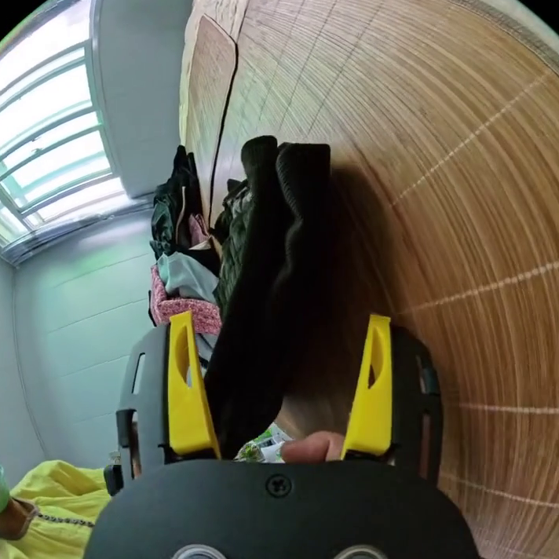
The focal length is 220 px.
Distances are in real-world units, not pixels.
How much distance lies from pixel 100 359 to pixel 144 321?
0.680 meters

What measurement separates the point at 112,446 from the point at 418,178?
2935 millimetres

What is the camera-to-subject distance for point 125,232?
2311 mm

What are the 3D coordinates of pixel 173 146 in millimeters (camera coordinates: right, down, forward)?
(-973, -1272, 1728)

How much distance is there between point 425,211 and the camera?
0.103 metres

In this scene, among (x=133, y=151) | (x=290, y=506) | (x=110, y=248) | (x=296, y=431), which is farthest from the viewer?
(x=110, y=248)

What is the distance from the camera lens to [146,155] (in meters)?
1.714

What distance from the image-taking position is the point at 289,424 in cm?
40.0

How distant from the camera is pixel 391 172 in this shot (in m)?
0.114

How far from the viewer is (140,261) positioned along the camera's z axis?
227.2 cm

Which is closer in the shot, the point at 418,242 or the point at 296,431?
the point at 418,242

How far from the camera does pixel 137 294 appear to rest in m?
2.151

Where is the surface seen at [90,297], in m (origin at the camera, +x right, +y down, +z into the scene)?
(-2.162, 0.102, 1.951)

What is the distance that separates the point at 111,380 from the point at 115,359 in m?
0.237

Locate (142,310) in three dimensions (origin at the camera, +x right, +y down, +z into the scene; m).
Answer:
(-1.511, 0.289, 2.115)

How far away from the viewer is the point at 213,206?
1.964 ft

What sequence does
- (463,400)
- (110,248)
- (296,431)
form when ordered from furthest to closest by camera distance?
(110,248), (296,431), (463,400)

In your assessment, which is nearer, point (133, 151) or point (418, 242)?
point (418, 242)

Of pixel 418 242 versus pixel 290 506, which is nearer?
pixel 290 506

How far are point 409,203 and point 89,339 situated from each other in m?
2.825

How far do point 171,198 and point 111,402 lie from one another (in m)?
2.248

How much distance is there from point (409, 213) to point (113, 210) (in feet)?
9.803

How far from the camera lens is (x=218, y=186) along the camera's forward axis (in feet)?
1.647
